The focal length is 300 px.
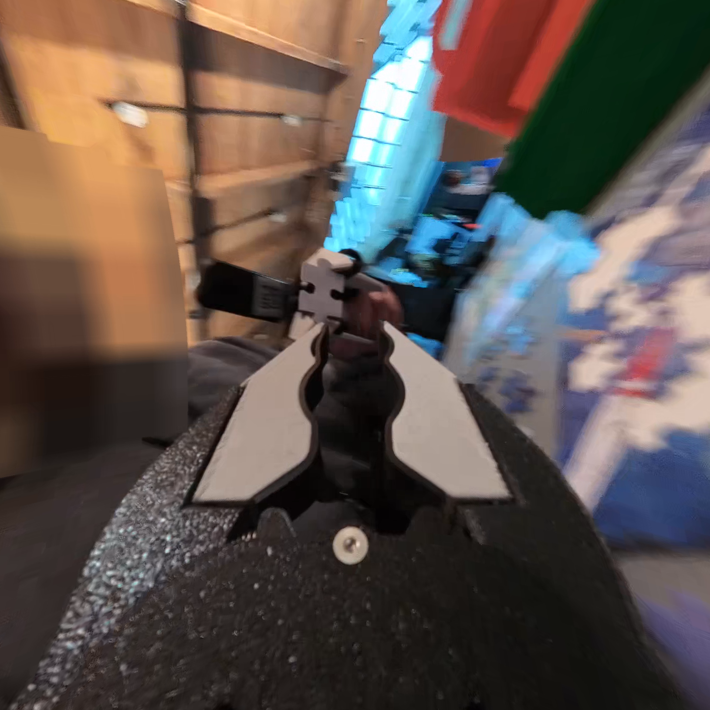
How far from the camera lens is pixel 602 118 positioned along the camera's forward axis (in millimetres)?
279

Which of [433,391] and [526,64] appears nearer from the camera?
[433,391]

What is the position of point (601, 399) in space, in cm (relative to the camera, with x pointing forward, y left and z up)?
(16.8, -13.8, -2.5)

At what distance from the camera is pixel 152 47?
2.245 metres

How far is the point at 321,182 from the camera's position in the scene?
15.963ft

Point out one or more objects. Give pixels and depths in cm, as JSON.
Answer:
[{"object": "puzzle", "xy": [634, 345], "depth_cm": 16.5}]

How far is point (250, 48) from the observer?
9.810 ft

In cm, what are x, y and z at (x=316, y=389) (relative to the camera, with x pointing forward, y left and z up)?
(10.6, 1.4, -1.2)

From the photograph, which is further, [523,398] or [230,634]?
[523,398]

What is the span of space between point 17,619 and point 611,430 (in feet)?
1.213

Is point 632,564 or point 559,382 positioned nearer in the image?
point 632,564

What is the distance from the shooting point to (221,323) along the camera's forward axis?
4.579 metres

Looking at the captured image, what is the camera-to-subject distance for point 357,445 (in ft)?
1.329

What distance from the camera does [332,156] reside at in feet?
15.643

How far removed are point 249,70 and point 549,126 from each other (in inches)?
162.22

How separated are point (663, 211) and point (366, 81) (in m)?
5.518

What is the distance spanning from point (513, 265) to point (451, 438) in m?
0.519

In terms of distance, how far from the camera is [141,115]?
2.314m
